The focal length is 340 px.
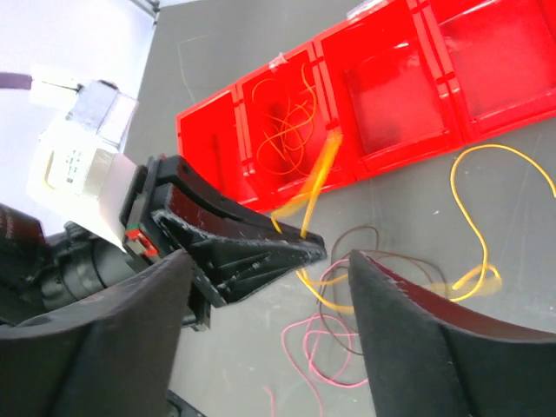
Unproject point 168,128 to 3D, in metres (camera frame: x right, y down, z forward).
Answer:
(-0.212, -0.162, 0.659)

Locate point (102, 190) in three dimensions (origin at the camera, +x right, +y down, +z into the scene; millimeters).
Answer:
(-86, -10, 166)

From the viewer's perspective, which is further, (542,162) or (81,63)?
(81,63)

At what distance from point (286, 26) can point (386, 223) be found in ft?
1.178

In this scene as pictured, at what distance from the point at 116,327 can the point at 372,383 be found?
0.084 m

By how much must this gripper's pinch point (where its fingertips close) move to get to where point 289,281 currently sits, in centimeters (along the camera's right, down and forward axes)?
(2.0, 7.7, 32.9)

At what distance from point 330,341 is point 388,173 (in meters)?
0.227

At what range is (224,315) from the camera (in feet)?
1.733

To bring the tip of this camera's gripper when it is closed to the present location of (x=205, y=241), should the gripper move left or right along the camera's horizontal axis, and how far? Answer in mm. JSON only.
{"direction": "left", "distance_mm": 38}

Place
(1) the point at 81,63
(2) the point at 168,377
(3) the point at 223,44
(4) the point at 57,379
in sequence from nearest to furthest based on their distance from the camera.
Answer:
(4) the point at 57,379 < (2) the point at 168,377 < (3) the point at 223,44 < (1) the point at 81,63

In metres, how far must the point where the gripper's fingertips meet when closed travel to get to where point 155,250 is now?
0.069

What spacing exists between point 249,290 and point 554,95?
33.1 cm

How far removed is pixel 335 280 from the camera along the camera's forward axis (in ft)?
1.453

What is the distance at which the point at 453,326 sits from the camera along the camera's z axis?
7.0 centimetres

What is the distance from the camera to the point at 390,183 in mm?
424

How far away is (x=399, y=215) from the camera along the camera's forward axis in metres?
0.414

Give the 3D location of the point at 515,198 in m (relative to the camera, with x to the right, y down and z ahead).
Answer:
(0.250, -0.014, 0.354)

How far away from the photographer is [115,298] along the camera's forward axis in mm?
89

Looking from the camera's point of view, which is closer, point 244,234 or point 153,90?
point 244,234

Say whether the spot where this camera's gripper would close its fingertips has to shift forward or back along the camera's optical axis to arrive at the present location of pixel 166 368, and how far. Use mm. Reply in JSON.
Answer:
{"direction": "back", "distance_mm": 35}

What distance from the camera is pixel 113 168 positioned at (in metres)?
0.169

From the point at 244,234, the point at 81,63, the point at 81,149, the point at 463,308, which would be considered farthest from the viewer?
the point at 81,63

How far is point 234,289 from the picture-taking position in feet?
0.770

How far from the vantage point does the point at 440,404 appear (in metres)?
0.070

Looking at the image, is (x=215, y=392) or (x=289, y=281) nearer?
(x=289, y=281)

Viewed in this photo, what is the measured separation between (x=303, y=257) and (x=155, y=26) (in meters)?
0.722
